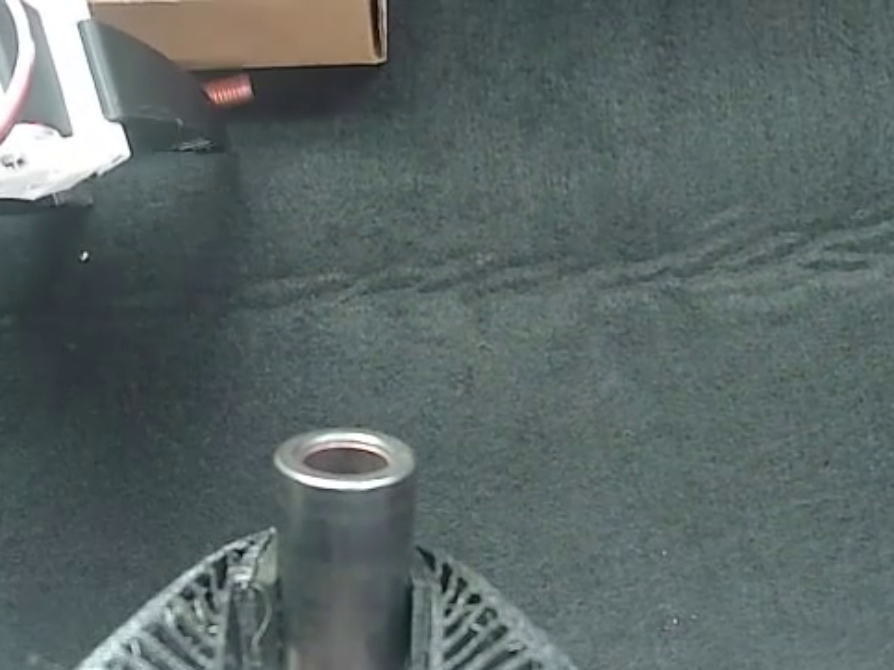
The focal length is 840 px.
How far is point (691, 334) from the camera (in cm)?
25.9
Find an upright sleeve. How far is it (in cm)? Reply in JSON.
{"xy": [345, 502], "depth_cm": 10.6}
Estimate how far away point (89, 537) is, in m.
0.270
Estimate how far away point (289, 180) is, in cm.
27.8
